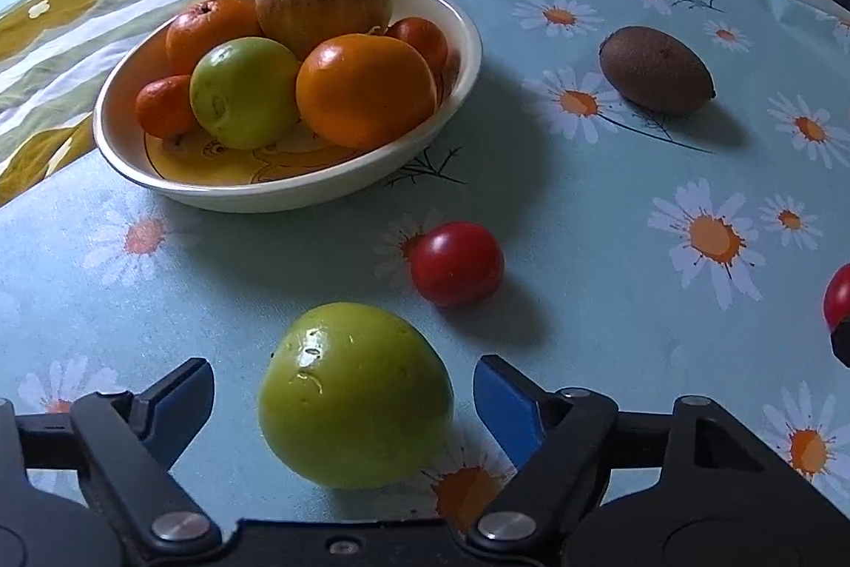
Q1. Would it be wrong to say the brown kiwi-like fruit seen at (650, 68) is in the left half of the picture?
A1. yes

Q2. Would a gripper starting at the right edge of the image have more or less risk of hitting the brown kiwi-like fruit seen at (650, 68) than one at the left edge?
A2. more

